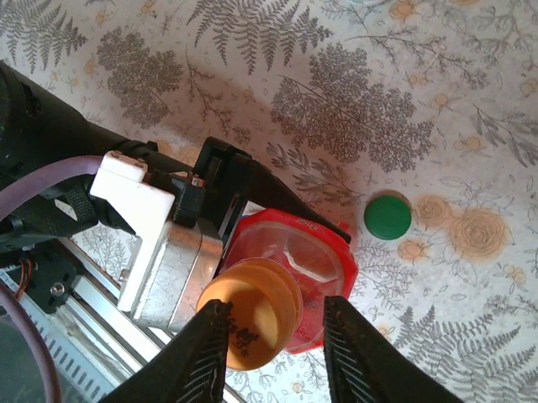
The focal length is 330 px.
Q: For the orange cap @ (252, 312) and the green cap @ (387, 216) to be equally far from the camera by moving only the green cap @ (387, 216), should the green cap @ (387, 216) go away from the camera or toward the camera?
A: toward the camera
Q: Suppose a calibration error shifted a marker from the orange cap @ (252, 312) to the green cap @ (387, 216). In which direction is the shift, right or left?
A: right
Q: Taking x as the pixel column, increasing rightward, which object would argmin over x return: the green cap @ (387, 216) or the orange cap @ (252, 312)?
A: the orange cap
Q: If a depth image from this camera shows near things brighter, would the green cap @ (387, 216) appear darker than the orange cap @ (252, 312)?
A: yes
